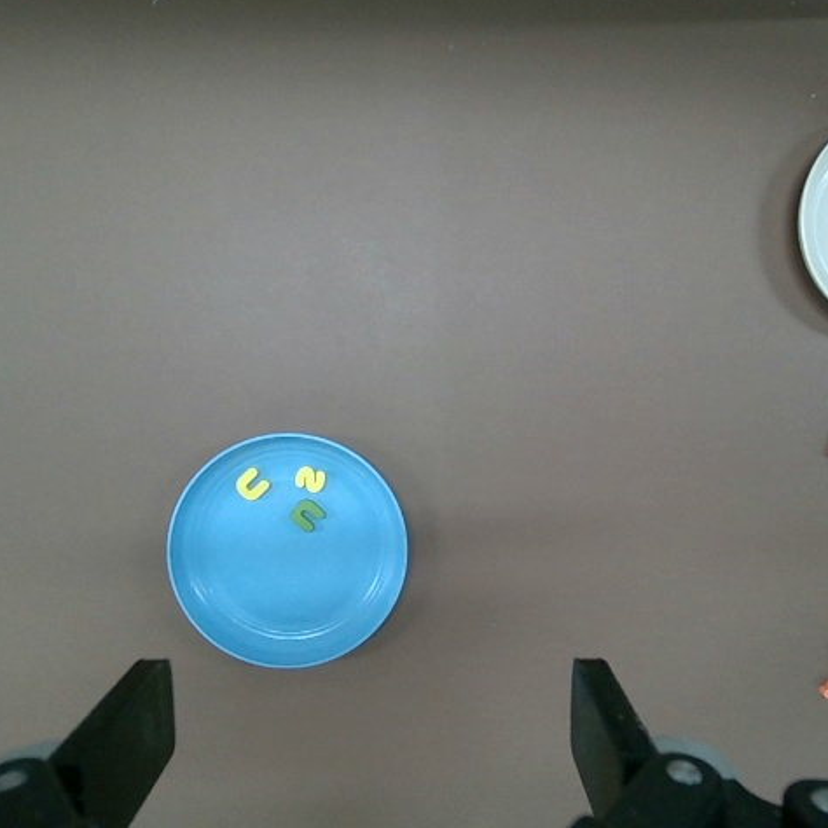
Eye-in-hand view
How far should the hand move laterally to line up with the blue plate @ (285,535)? Report lengths in inches. No need to be exact. Just the number. Use signs: + is left.
+4
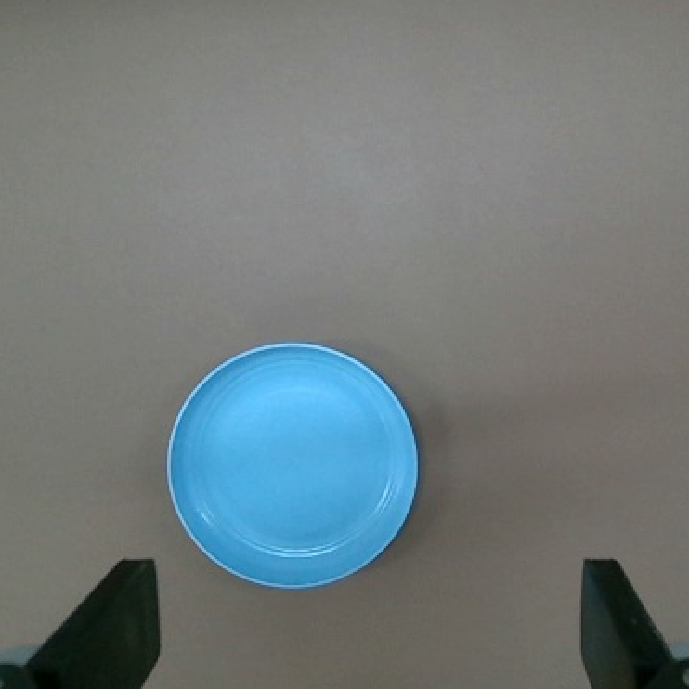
How far should the hand move laterally to line up with the blue plate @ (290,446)? Report lengths in inches. No need to be exact. Just the number. Use signs: + is left.
+4
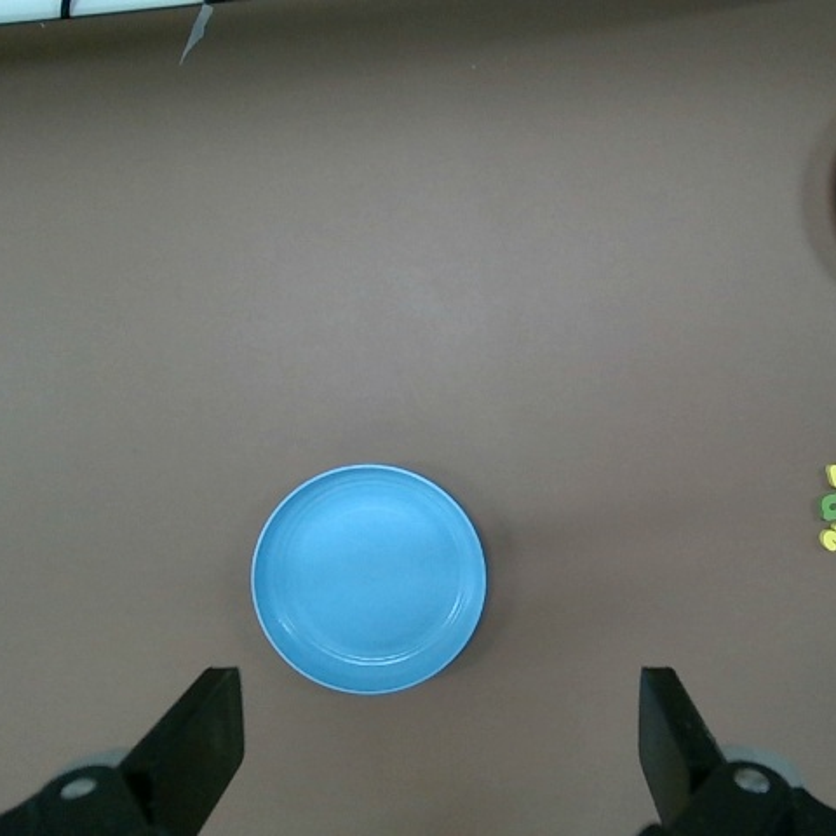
How far should the hand move laterally to line up with the blue plate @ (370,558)? Report lengths in inches. No need to be exact. Just the number. Positive means left.
+4
